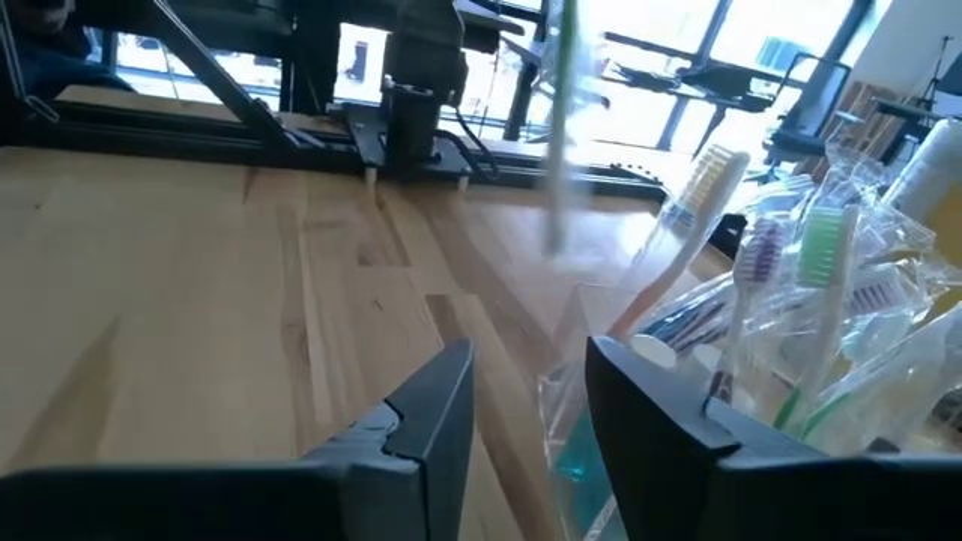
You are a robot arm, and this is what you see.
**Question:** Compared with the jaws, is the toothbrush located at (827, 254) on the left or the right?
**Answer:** right

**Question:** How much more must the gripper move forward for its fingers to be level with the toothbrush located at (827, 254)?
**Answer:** 7.8 cm

